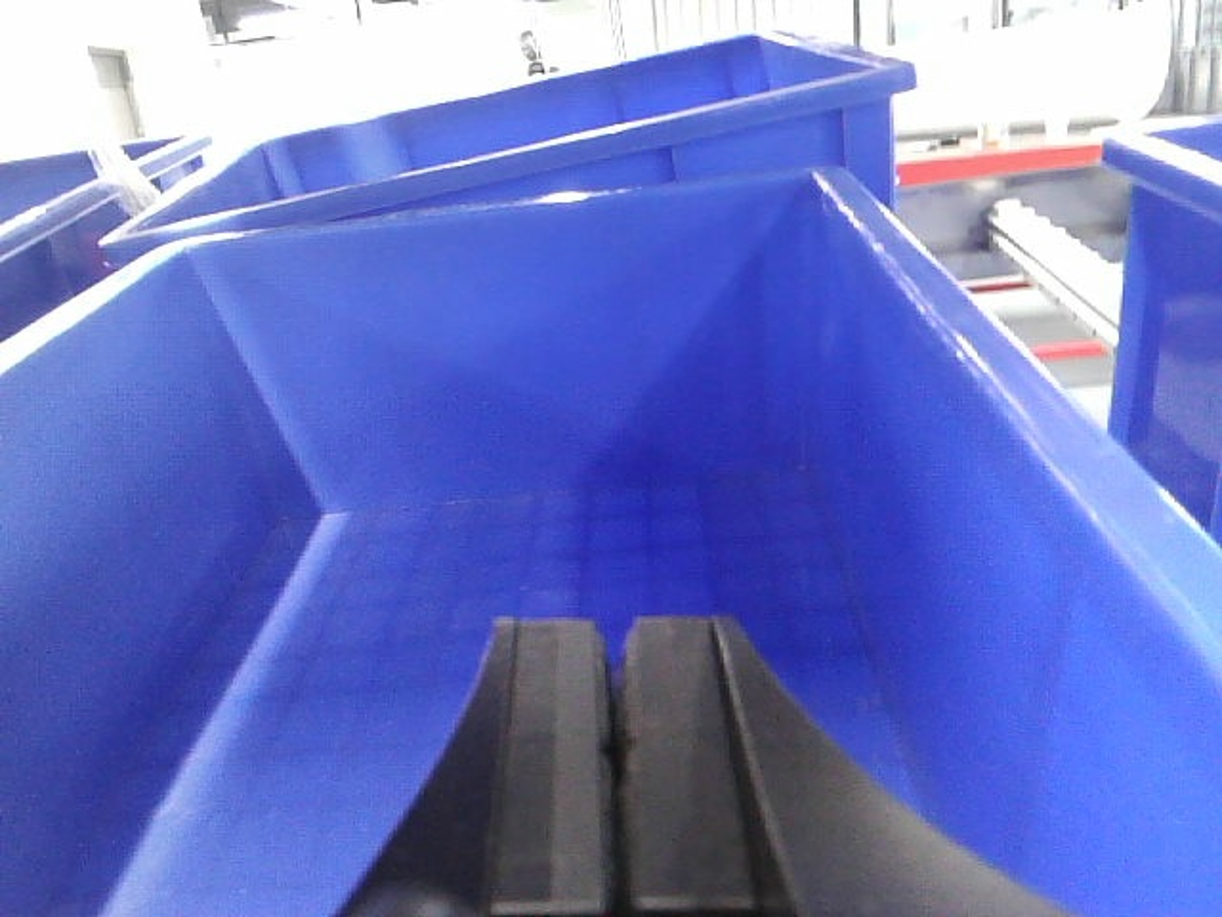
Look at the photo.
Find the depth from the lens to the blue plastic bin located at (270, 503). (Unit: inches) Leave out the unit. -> 21.7
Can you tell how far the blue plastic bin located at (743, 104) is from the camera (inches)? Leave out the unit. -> 22.3
